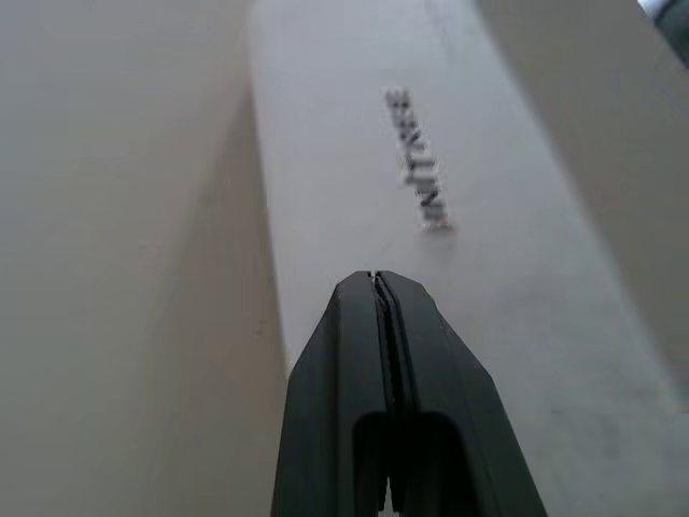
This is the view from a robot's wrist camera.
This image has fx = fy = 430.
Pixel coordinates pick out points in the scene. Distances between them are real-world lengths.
Input: What is the distance between the point at (373, 275) and the point at (468, 246), measured point to point?
Output: 0.023 m
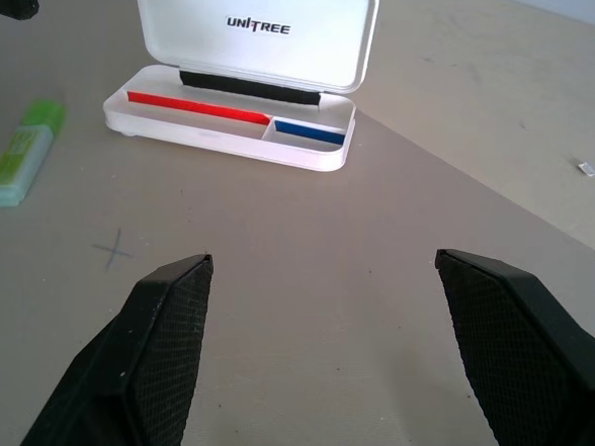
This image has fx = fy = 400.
Input: What is the distance between the point at (191, 220) and the point at (461, 320), measured point to point?
Output: 0.203 m
